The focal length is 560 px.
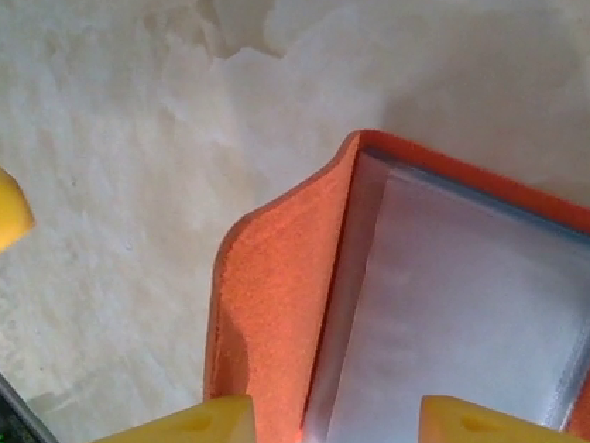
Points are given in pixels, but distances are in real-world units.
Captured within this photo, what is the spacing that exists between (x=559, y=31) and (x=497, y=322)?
0.065 metres

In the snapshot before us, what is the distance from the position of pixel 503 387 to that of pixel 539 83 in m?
0.070

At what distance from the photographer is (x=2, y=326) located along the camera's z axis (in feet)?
1.439

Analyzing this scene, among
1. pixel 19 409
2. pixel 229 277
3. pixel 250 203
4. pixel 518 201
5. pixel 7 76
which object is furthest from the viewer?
pixel 19 409

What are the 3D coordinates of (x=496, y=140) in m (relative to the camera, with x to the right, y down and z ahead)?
(0.046, -0.018, 0.123)

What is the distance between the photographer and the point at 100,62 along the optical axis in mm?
250

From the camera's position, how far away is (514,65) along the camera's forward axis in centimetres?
11.7

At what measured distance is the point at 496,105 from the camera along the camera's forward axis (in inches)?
4.77

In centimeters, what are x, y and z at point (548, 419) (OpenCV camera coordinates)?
(5.8, 4.5, 12.2)

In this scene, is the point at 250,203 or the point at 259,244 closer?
the point at 259,244

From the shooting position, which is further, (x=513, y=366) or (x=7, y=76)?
(x=7, y=76)

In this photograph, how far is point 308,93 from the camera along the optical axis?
163mm

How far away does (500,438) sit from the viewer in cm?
7.3

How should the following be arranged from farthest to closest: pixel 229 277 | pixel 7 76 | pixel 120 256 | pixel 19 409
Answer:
pixel 19 409 → pixel 7 76 → pixel 120 256 → pixel 229 277

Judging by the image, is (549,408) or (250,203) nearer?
(549,408)

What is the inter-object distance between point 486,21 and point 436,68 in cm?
1.6

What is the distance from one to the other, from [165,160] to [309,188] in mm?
116

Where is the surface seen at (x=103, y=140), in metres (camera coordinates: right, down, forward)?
(-0.088, -0.037, 0.261)

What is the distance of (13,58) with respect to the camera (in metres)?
0.324

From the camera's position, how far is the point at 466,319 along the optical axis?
5.16 inches

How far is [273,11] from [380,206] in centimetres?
7.0

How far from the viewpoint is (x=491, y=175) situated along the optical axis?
125 millimetres

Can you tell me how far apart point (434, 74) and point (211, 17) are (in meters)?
0.090
